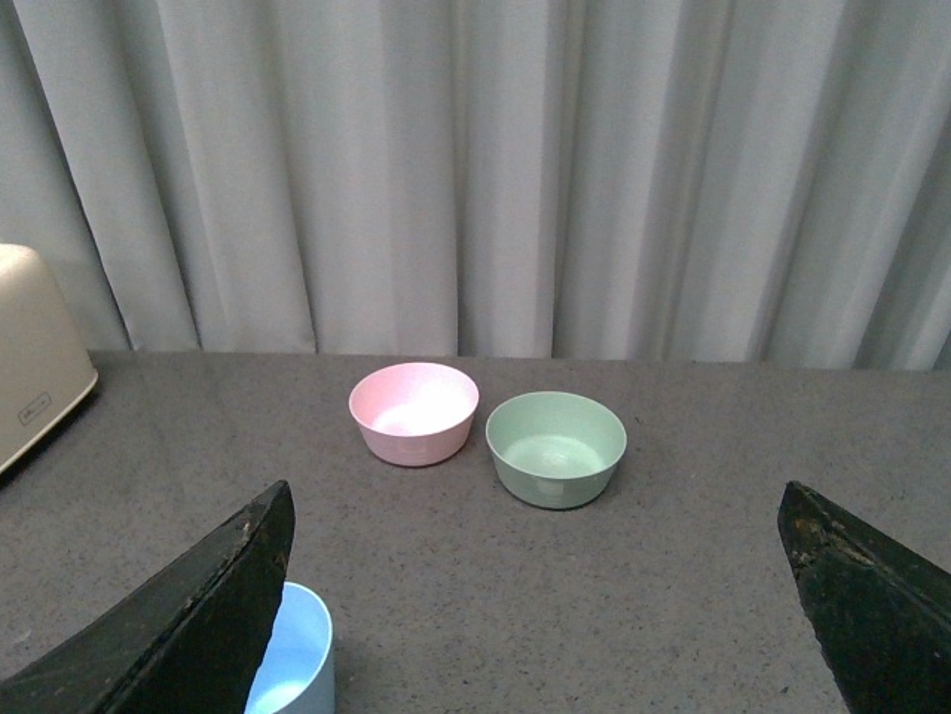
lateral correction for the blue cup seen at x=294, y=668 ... left
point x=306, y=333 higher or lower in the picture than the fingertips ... higher
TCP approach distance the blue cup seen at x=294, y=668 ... 139 millimetres
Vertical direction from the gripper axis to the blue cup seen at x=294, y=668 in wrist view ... down
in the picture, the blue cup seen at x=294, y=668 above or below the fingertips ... below
